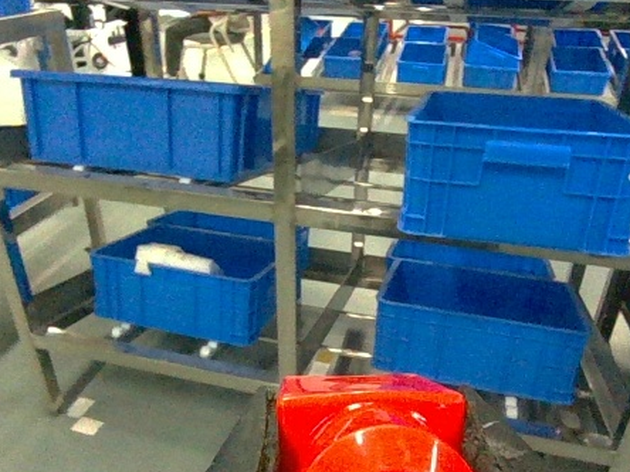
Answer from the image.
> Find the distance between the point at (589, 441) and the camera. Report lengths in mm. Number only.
1043
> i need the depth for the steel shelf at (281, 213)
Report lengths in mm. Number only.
981
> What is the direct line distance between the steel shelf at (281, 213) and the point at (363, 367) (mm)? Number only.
603
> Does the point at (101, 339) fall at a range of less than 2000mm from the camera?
Yes
